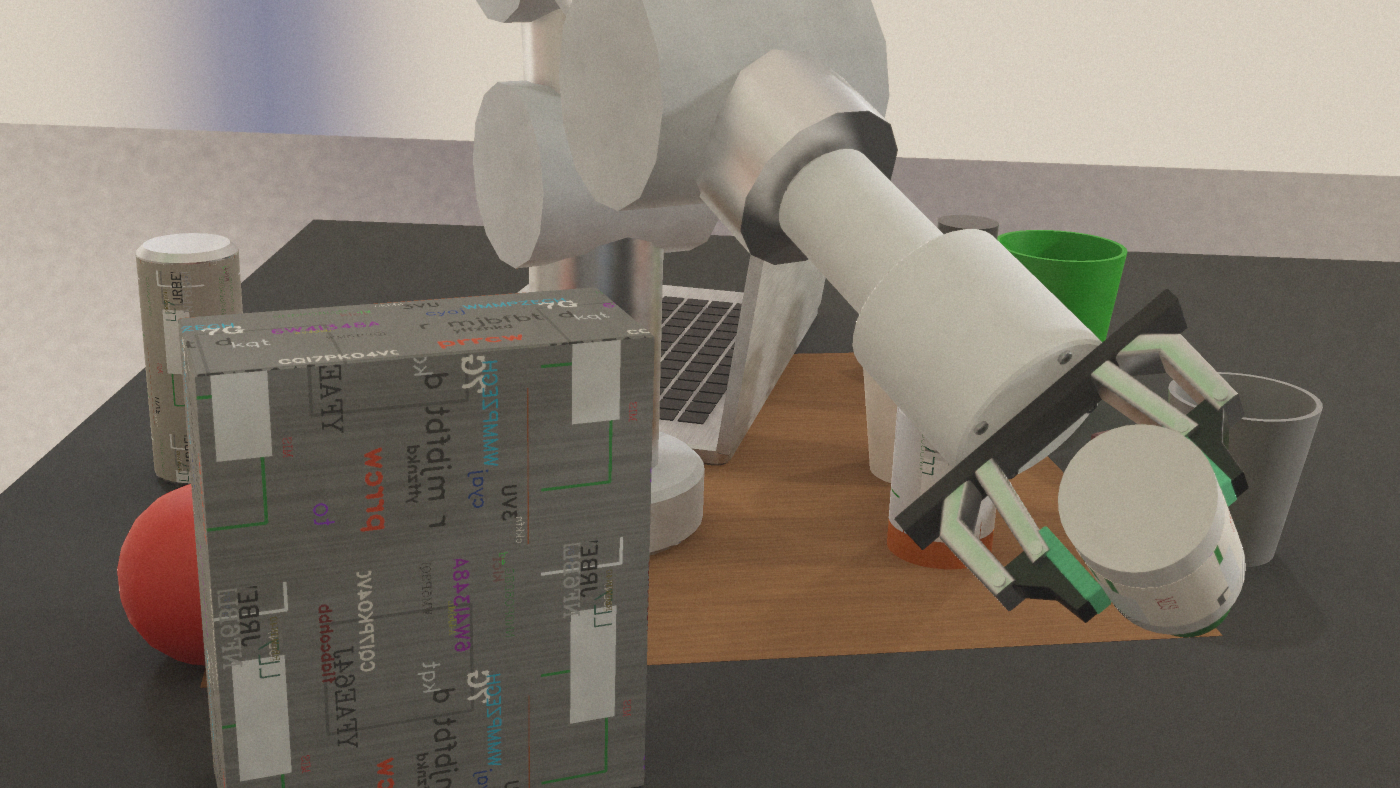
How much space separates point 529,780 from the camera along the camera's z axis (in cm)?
60.5

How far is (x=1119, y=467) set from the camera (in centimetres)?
45.1

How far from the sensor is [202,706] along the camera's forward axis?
2.202 feet

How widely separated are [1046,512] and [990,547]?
0.07m

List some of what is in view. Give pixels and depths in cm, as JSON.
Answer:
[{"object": "bottle", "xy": [1154, 529], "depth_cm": 44.0}]

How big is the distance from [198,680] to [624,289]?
270mm

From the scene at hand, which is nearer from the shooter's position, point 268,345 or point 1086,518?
point 1086,518

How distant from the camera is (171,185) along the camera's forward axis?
458.3 centimetres

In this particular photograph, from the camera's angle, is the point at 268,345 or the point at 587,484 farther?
the point at 587,484

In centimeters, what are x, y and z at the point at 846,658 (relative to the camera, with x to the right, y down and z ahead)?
(6.7, 12.0, 72.8)

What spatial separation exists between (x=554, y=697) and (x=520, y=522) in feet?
0.24

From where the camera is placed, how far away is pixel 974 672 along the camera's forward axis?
28.33 inches

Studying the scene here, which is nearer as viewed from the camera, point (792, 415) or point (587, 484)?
point (587, 484)

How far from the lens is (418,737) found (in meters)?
0.58

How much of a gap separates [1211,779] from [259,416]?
398mm

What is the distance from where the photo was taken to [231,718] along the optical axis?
0.55 meters

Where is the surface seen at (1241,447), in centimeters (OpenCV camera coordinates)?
(27.1, 2.7, 80.3)

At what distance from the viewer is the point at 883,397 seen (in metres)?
0.91
